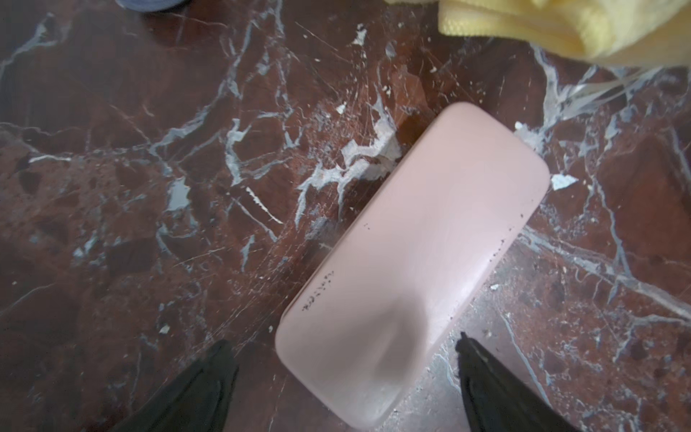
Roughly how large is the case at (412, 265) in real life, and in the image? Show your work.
Physical size ≈ 16.0 cm
Edge pixels: (312, 394), (514, 134)
Size in pixels = √((514 − 312)² + (394 − 134)²) = 329 px
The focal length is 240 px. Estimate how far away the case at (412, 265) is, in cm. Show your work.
Depth = focal length × physical size ÷ size in pixels = 240 × 16.0 ÷ 329 = 11.7 cm
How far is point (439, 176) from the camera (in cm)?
12.4
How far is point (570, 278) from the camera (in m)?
0.150
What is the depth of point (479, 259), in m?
0.119
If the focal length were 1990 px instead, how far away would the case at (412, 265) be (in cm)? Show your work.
Depth = focal length × physical size ÷ size in pixels = 1990 × 16.0 ÷ 329 = 96.8 cm
